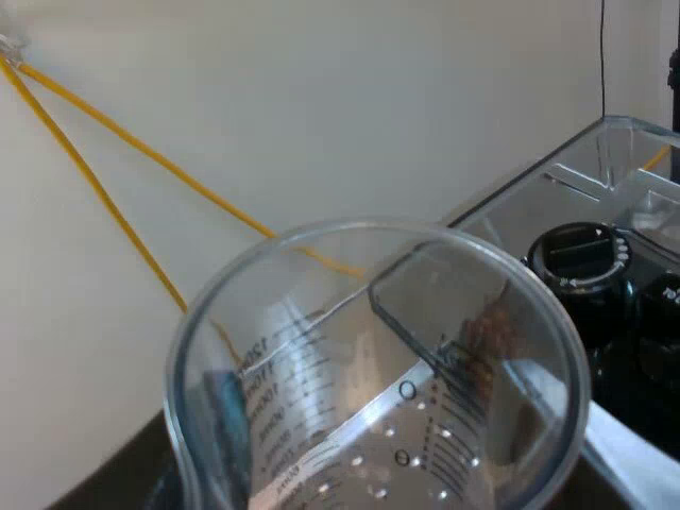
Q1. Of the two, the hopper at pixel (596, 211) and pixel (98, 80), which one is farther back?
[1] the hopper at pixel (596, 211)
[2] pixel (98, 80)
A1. 2

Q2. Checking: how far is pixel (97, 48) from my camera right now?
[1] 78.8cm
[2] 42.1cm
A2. 1

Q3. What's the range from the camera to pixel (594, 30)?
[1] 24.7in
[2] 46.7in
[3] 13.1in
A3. 2

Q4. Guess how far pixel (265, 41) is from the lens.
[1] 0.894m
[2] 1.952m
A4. 1

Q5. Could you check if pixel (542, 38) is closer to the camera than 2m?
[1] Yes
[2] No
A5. 1

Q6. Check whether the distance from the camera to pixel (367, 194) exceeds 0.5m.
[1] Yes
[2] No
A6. 1

